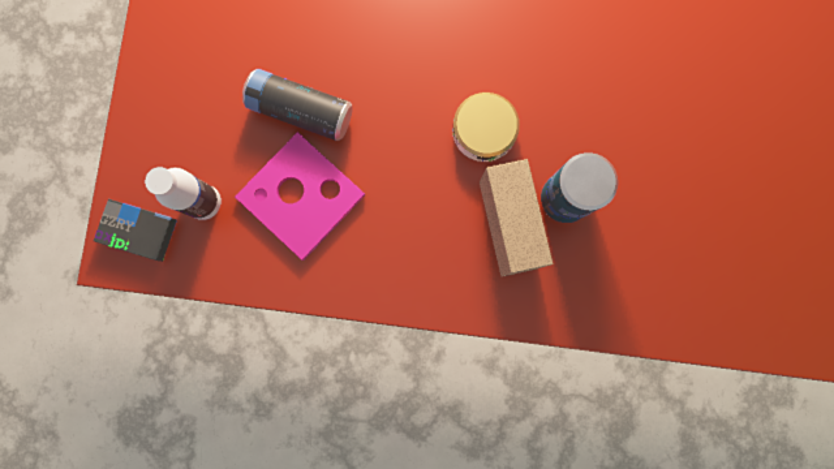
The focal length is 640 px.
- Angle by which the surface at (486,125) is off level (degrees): 0°
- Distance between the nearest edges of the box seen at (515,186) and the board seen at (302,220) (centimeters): 15 centimeters
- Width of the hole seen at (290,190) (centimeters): 4 centimeters
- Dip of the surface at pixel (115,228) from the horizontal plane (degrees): 0°
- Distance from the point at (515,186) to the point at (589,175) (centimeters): 9 centimeters
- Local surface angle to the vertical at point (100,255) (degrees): 90°
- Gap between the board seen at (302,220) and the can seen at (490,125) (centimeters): 14 centimeters
